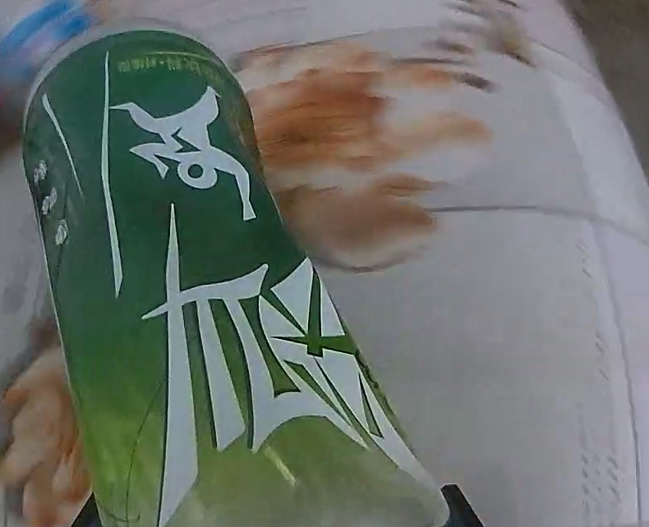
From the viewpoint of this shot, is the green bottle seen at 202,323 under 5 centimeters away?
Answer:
Nope.
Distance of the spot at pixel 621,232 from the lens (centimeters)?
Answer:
14.5
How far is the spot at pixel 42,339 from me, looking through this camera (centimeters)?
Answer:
15.7
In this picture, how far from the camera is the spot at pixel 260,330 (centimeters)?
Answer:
9.9
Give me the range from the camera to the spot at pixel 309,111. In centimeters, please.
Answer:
18.3
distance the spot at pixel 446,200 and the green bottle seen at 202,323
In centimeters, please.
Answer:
9.0
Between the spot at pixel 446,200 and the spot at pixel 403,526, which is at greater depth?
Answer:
spot at pixel 446,200
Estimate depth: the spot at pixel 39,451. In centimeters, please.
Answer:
13.7
